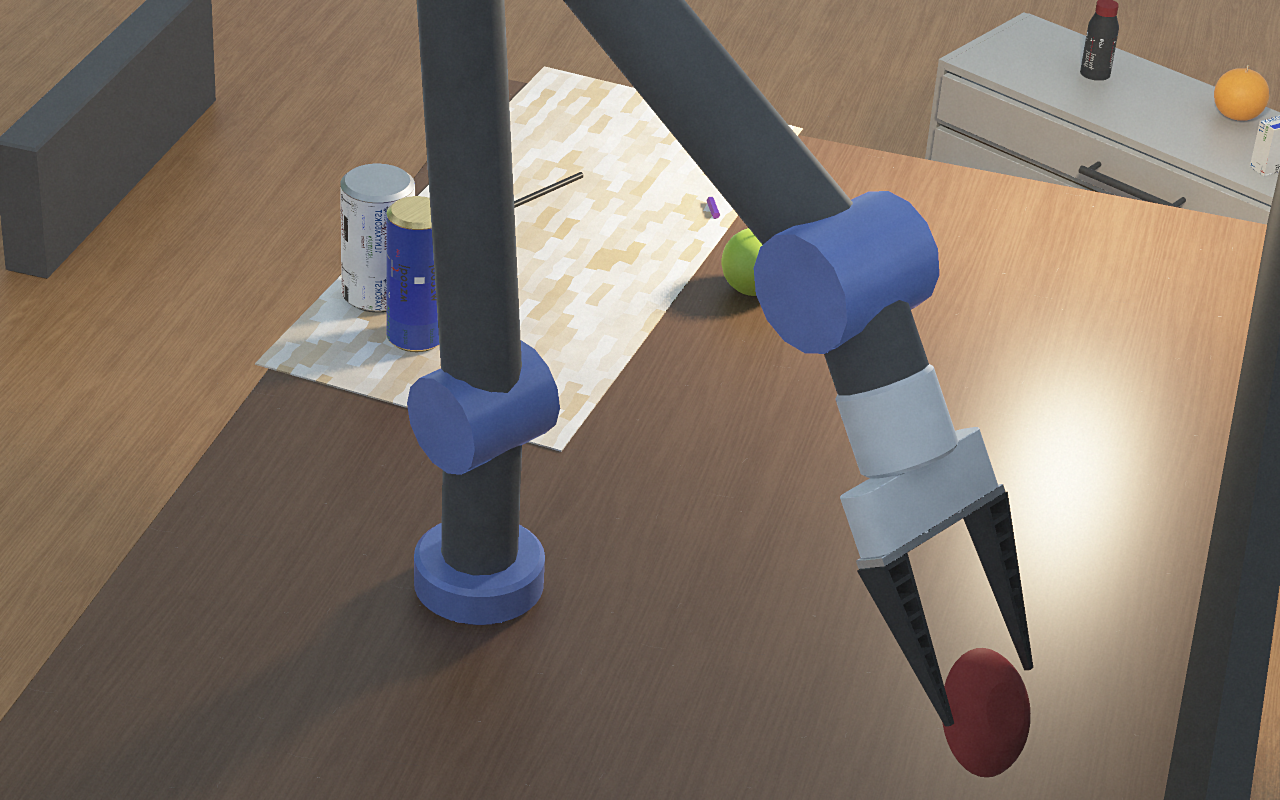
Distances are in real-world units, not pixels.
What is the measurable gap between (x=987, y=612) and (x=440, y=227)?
0.547 metres

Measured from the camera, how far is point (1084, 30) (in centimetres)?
462.1

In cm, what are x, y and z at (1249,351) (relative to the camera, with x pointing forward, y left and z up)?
(215.0, -51.6, 4.1)

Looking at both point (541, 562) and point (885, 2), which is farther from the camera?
point (885, 2)

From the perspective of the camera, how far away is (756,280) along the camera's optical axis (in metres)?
1.555

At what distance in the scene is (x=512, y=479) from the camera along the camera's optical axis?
1.914m

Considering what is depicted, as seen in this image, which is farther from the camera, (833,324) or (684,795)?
(684,795)

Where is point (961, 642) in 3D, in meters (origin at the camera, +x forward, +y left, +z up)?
(1.973, -0.250, -0.188)

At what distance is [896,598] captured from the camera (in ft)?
5.035

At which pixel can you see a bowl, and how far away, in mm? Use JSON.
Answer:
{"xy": [986, 712], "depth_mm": 1577}

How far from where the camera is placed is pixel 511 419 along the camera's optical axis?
186.7 cm

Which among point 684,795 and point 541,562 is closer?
point 684,795

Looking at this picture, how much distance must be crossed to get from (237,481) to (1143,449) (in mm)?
775

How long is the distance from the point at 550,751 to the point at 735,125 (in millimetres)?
528

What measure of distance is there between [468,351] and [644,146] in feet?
2.595

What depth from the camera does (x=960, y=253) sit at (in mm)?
2453

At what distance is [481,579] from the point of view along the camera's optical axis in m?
1.947

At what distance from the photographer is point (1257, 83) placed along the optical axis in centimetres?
340.6
